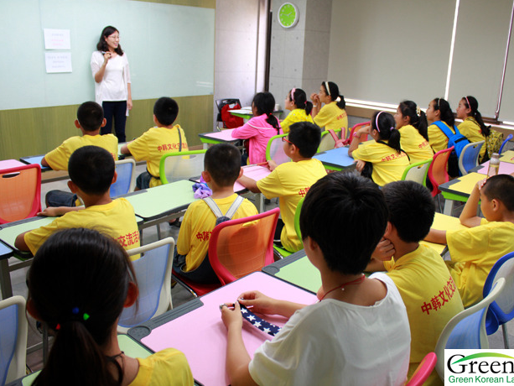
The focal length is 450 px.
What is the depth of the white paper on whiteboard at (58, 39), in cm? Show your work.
Endpoints: (43, 39), (70, 39)
Actual size ~ 30.9 cm
Size in pixels = 70 - 43 = 27 px
Depth = focal length * actual size / size in pixels = 450 * 30.9 / 27 = 515.0 cm
